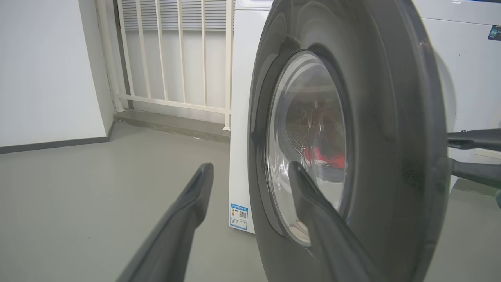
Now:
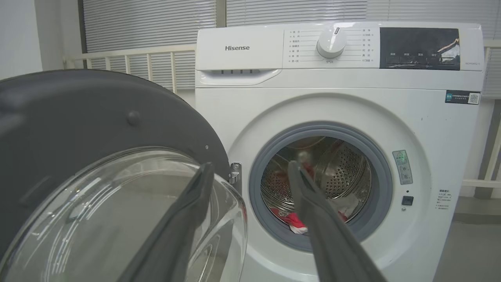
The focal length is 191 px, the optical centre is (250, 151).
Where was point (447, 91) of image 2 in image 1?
[493, 27]
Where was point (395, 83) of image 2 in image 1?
[439, 14]
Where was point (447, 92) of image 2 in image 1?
[493, 27]
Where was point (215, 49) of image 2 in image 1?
out of view
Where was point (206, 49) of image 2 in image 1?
out of view
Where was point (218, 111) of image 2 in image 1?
[255, 37]
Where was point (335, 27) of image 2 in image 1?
out of view
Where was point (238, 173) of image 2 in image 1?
[268, 102]
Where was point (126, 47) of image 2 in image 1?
out of view
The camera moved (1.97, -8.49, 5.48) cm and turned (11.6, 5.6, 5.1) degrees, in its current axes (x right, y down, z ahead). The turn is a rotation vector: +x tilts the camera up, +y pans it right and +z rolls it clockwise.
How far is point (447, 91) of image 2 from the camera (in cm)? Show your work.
Same point in image 1: (493, 27)
Lens distortion: too large to triangulate
Depth by eye: about 35.8 cm
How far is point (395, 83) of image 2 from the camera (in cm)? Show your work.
Same point in image 1: (439, 14)
Lens distortion: too large to triangulate
Depth by eye: about 37.5 cm
